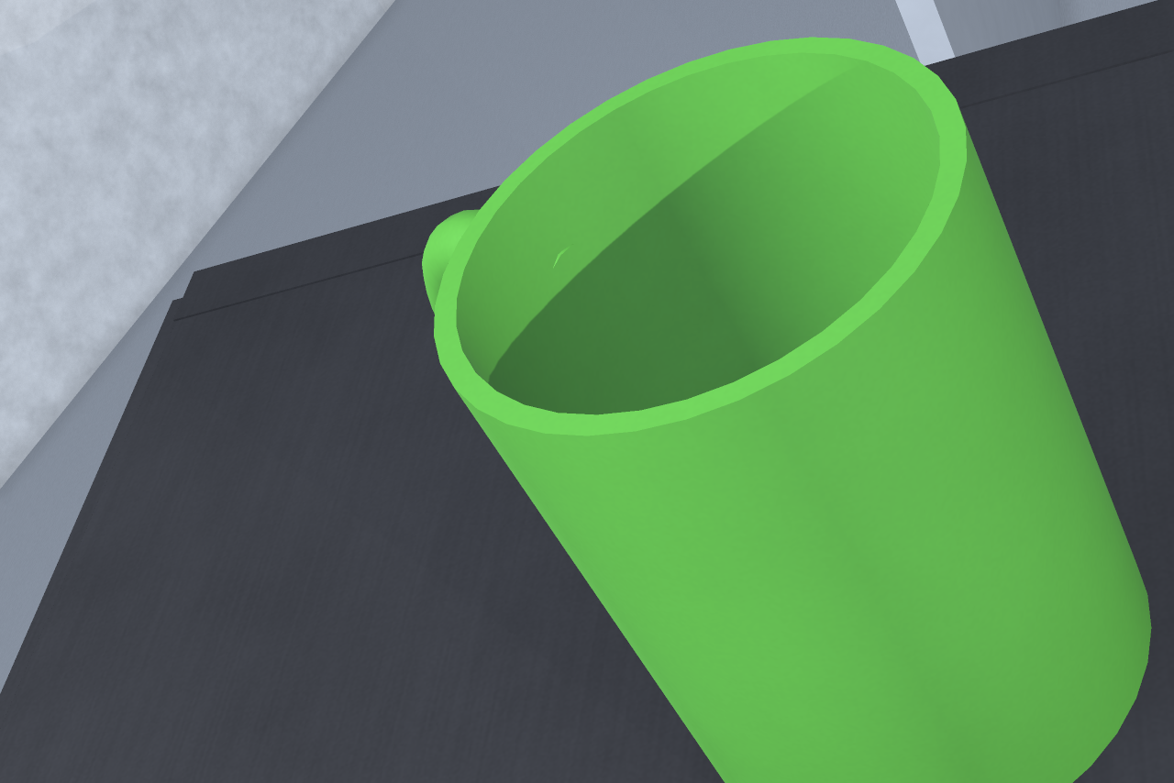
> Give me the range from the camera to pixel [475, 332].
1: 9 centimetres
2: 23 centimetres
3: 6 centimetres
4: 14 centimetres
2: 23 centimetres
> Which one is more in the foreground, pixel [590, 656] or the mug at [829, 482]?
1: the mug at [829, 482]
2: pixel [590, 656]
1: the mug at [829, 482]
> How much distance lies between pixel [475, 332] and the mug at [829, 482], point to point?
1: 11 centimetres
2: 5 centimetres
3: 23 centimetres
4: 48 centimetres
2: 5 centimetres
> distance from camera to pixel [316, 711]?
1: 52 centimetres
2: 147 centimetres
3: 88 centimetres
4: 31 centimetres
4: 31 centimetres
